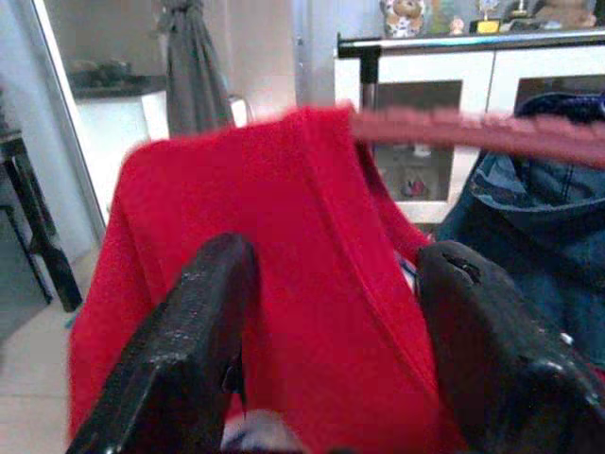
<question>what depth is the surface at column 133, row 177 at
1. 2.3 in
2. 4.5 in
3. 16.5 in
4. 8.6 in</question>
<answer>2</answer>
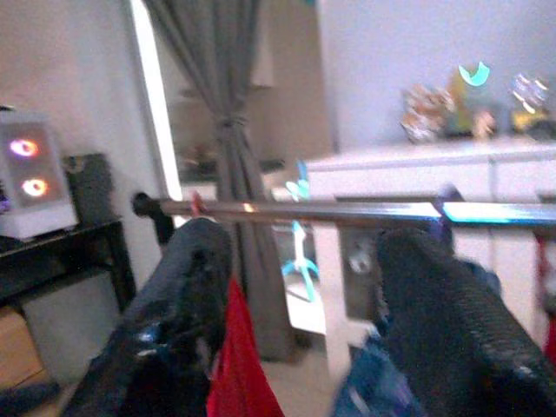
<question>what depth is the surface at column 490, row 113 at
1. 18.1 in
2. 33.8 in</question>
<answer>2</answer>
